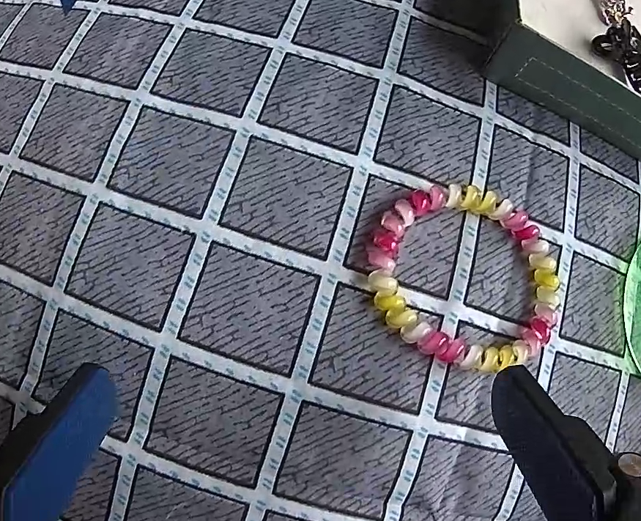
Operator: How far into the scene is the surface at x=488, y=355, counting from the camera in millimetres? A rough figure will do. Tell me briefly.
Robot: 137 mm.
Operator: How far into the scene is the surface at x=72, y=34, counting from the camera in millimetres? A rough figure will do. Tell me briefly.
Robot: 153 mm.
Operator: How far into the scene is the surface at x=624, y=208, counting from the camera in millimetres? A rough figure will do. Tell me briefly.
Robot: 163 mm.
Operator: How far into the scene is the surface at x=242, y=144, counting from the camera in millimetres? A rough figure will do. Tell me briefly.
Robot: 150 mm.
